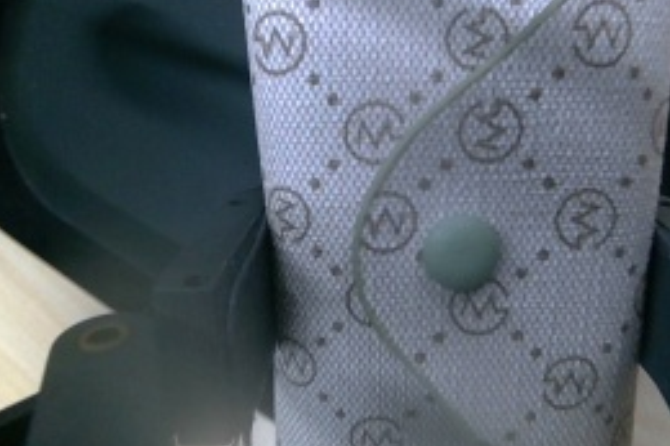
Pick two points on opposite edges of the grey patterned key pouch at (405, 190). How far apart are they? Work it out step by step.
Physical size ≈ 5.4 cm
Edge pixels: (266, 190), (655, 190)
Size in the image = 655 - 266 = 389 px
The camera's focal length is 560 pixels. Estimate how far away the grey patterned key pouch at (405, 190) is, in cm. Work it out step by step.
Distance = focal length * physical size / size in the image = 560 * 5.4 / 389 = 7.8 cm
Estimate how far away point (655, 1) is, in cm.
6.9
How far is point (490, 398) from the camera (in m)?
0.081
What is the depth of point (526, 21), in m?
0.069
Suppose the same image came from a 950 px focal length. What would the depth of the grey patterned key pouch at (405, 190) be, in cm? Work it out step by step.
Distance = focal length * physical size / size in the image = 950 * 5.4 / 389 = 13.2 cm
